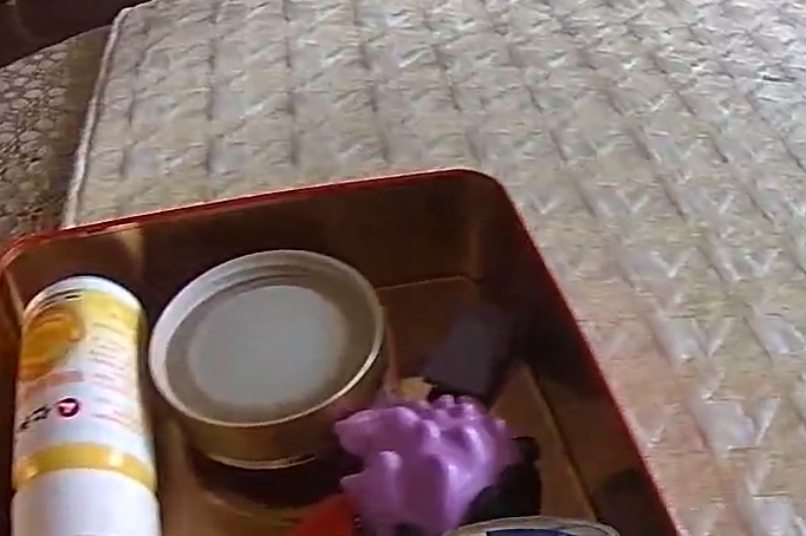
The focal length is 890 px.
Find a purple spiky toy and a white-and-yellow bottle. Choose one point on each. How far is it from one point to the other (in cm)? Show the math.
Purple spiky toy: at (424, 457), depth ≈ 23.9 cm
White-and-yellow bottle: at (82, 439), depth ≈ 23.5 cm
Offset across the image ≈ 10.0 cm
Depth offset = 23.9 - 23.5 = 0.4 cm
Straight-line distance = sqrt(offset across the image^2 + depth offset^2) = sqrt(10.0^2 + 0.4^2) = 10.0 cm
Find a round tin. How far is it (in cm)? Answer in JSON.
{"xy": [267, 357], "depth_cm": 27.9}
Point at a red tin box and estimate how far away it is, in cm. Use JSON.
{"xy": [569, 338], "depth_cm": 27.2}
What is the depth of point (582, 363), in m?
0.27
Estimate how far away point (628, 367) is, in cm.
34.1
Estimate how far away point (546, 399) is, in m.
0.31
